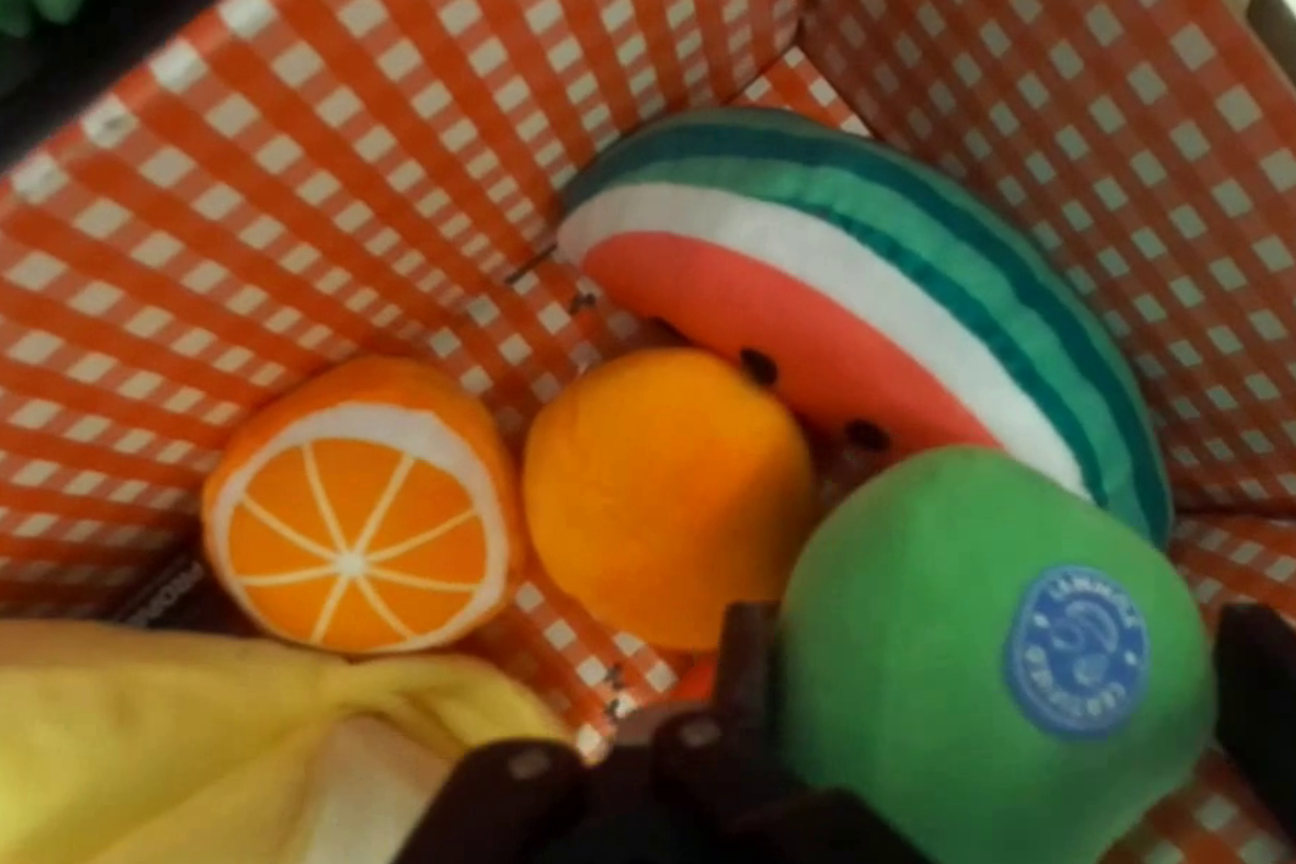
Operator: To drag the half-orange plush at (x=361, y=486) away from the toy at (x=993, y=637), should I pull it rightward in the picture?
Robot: no
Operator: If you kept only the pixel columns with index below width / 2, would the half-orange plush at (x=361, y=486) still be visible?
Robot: yes
